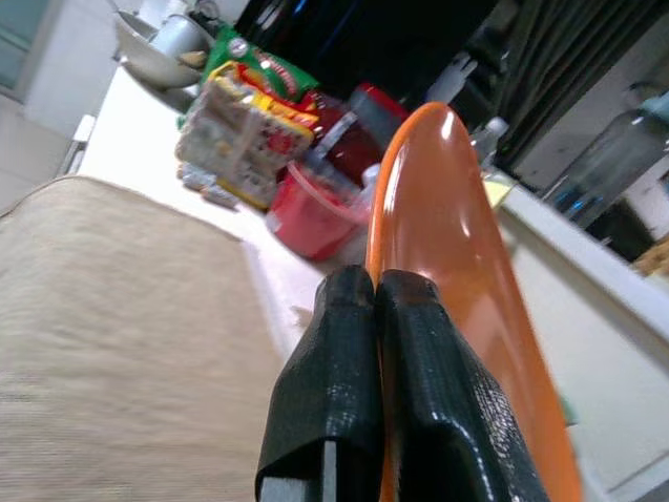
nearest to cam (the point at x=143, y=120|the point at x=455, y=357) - the point at x=455, y=357
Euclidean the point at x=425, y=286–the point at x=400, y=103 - 78.7 cm
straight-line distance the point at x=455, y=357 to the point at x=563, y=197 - 74.1 cm
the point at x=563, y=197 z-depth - 70.3 cm
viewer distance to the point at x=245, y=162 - 57.0 cm
